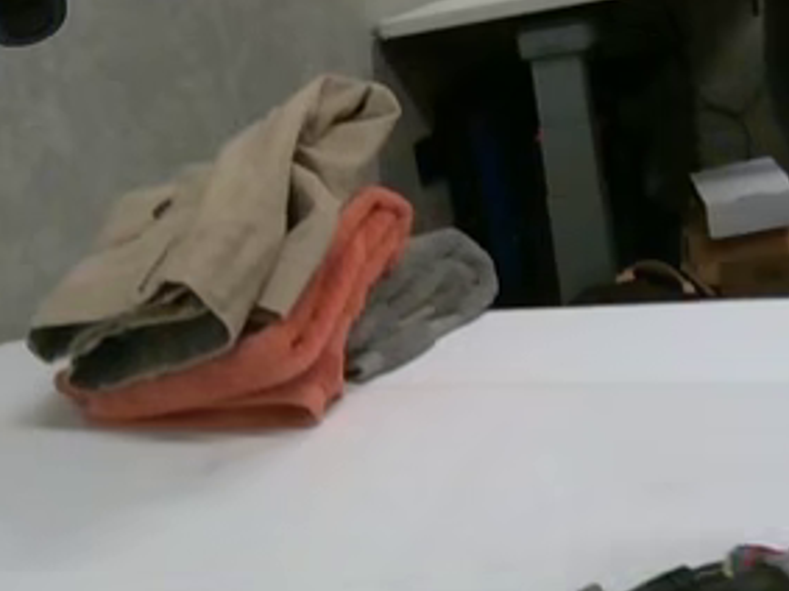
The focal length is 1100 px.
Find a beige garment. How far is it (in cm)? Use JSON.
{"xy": [216, 249], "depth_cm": 60.6}
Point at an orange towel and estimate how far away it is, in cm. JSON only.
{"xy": [277, 377], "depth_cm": 63.2}
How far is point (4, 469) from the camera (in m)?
0.703
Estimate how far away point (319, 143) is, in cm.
69.1
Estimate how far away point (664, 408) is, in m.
0.591
